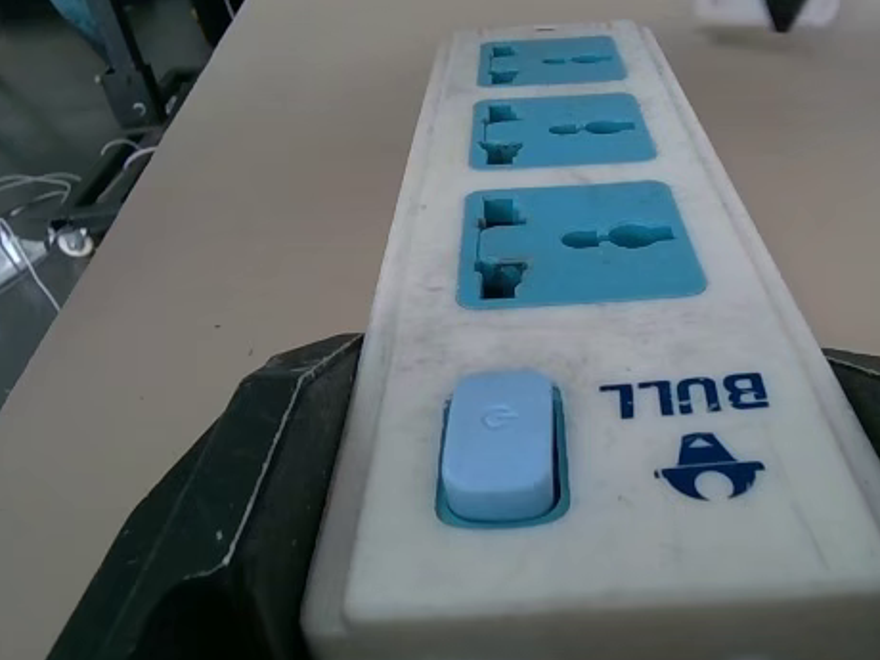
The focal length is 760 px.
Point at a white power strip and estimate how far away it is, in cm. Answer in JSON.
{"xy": [718, 523], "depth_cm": 6.8}
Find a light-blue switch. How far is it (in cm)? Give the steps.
Position in the image: (498, 458)
Endpoints: (444, 446), (553, 446)
Span in the image = 553 - 444 = 109 px
Physical span ~ 1.0 cm
Depth = focal length * physical span / span in the image = 760 * 1.0 / 109 = 7.0 cm
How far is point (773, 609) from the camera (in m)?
0.063
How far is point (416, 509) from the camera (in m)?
0.071
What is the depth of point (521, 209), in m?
0.119
